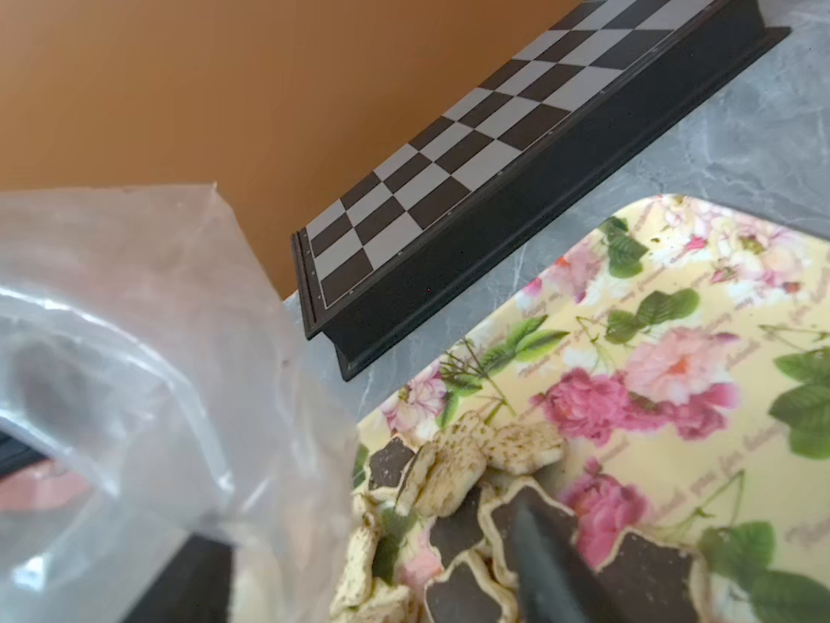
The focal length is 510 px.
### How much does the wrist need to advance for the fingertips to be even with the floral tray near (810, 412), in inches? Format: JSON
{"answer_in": 1.9}

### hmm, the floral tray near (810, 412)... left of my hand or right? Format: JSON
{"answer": "right"}

